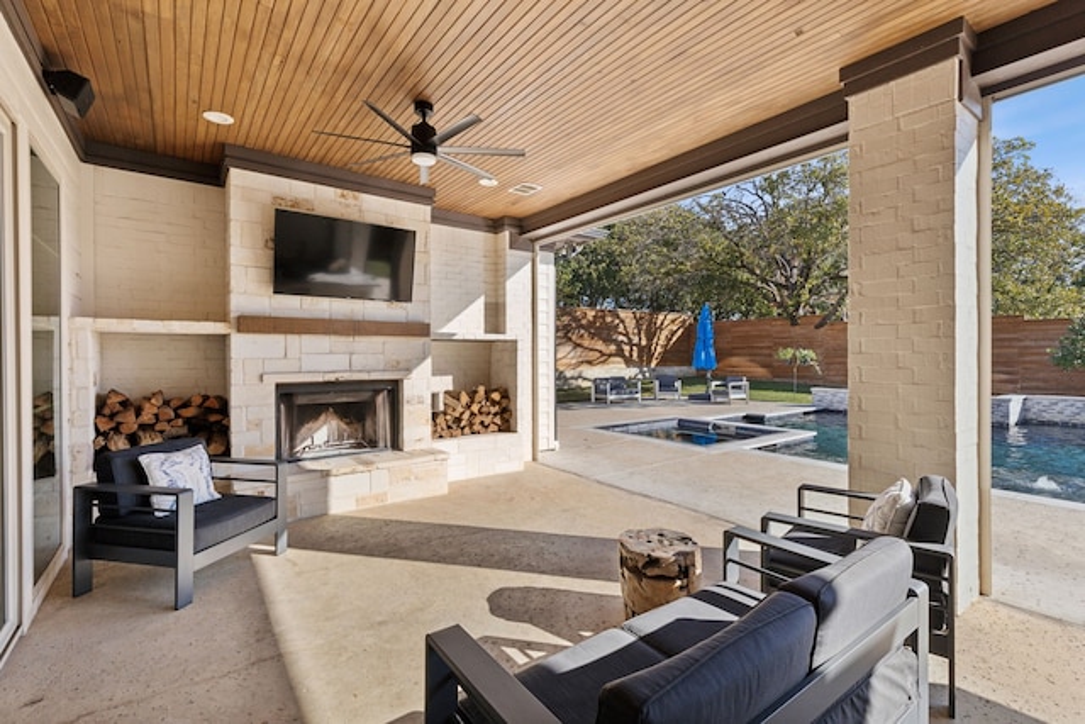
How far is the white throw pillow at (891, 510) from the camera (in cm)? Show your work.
Edge pixels: (902, 477), (881, 534)
Real span ≈ 26.7 cm
Apparent span = sqrt((902 - 881)^2 + (534 - 477)^2) = 61 px
Focal length ≈ 520 px
Depth = focal length * real span / apparent span = 520 * 26.7 / 61 = 227.6 cm
